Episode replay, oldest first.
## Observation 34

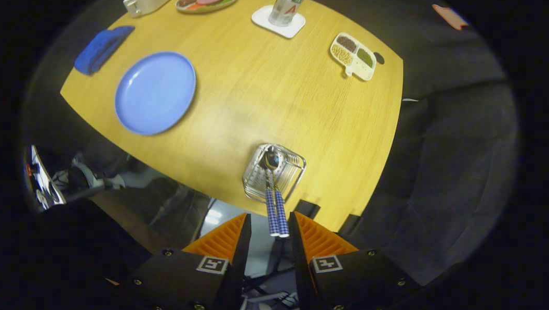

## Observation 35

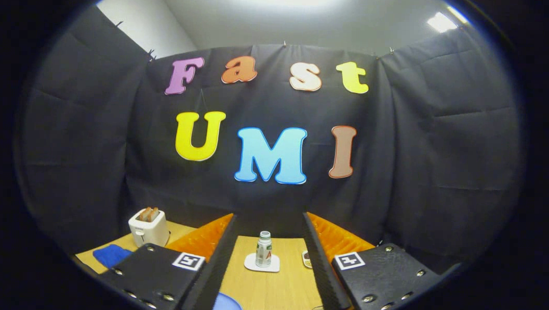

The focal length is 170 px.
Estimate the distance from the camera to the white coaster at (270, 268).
519 millimeters

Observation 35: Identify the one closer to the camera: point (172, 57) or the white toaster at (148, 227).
the white toaster at (148, 227)

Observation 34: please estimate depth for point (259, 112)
353 millimeters

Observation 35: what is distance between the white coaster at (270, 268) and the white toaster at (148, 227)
498 millimeters

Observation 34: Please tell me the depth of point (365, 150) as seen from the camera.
417 millimeters

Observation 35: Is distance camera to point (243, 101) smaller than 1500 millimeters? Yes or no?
yes

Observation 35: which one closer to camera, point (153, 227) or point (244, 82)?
point (153, 227)

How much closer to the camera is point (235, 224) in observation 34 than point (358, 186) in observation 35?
715 millimeters

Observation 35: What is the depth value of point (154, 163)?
817 millimeters

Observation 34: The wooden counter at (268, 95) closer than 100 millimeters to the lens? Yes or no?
no

